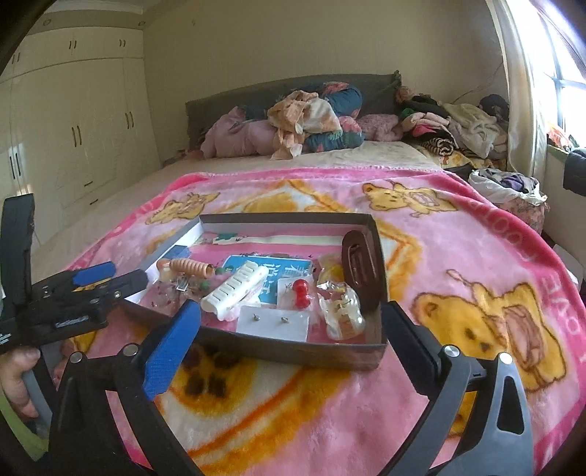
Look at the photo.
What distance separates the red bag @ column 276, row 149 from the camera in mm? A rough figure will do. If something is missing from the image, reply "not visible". not visible
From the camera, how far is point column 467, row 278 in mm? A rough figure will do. It's 216 millimetres away.
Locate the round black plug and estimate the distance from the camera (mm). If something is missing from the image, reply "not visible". not visible
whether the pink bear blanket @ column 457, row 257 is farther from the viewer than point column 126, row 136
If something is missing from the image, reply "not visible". no
